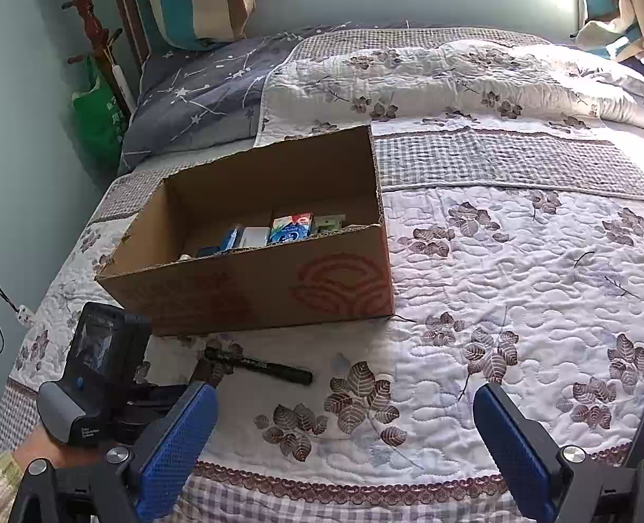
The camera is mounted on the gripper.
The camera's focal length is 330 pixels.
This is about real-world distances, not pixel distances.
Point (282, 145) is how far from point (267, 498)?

41.3 cm

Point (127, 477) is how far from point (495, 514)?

26.3 cm

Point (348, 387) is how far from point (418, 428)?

7.8 cm

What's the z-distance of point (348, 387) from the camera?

29.6 cm

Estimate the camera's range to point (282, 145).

42.6 cm

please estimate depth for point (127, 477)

6.1 cm

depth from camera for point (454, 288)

34.1 cm

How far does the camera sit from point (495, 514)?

17.5 cm

